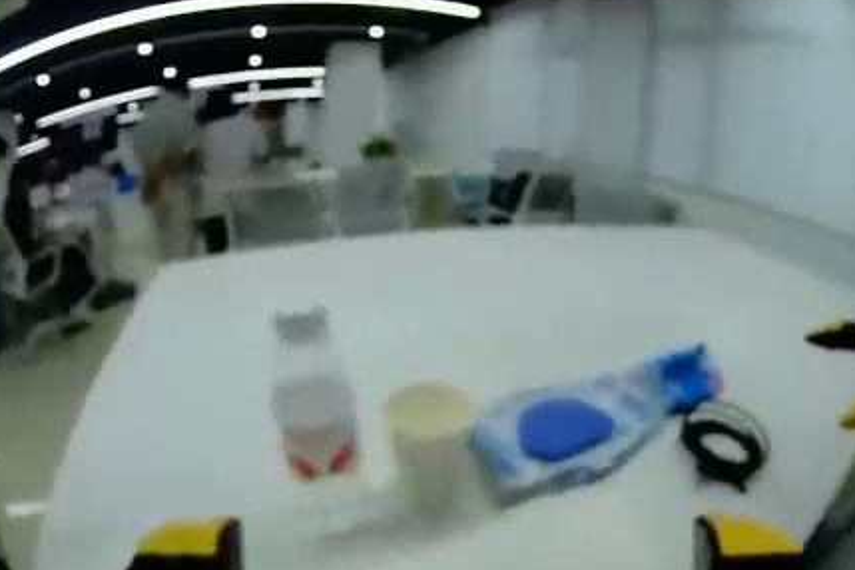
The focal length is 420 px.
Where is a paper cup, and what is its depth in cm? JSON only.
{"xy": [427, 415], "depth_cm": 31.2}
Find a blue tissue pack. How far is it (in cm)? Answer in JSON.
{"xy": [543, 439], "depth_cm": 39.5}
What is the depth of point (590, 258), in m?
1.09
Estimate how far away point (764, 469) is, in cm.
36.1
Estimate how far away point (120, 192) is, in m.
3.47
